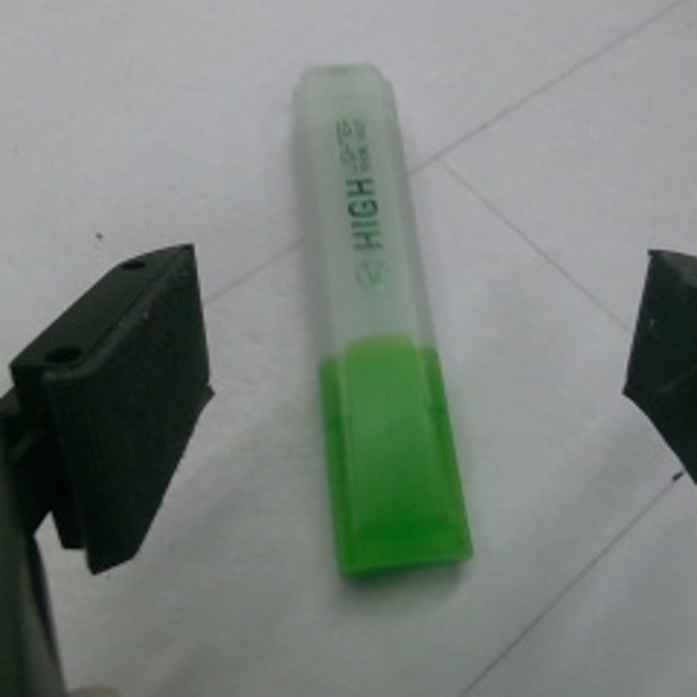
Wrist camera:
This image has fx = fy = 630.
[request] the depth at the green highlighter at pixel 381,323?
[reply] 12.7 cm
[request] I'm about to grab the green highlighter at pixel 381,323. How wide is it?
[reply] 2.4 cm
